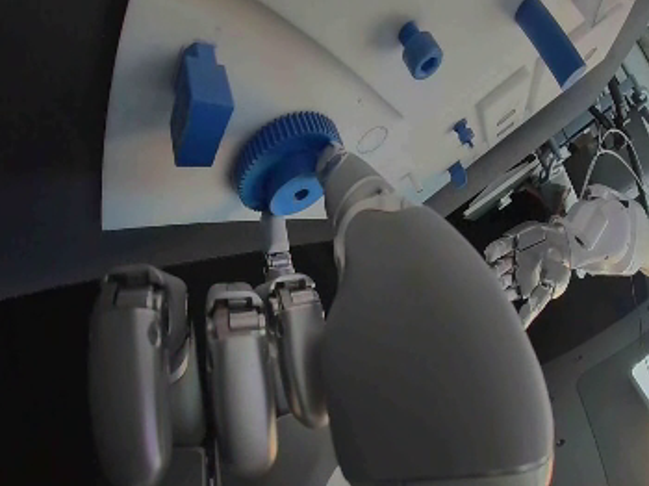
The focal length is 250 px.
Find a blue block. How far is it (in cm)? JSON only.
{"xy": [204, 106], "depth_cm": 5.4}
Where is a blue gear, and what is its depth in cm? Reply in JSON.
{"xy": [275, 167], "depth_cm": 11.8}
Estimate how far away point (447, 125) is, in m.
0.192
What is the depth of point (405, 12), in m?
0.071
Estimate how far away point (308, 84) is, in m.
0.094
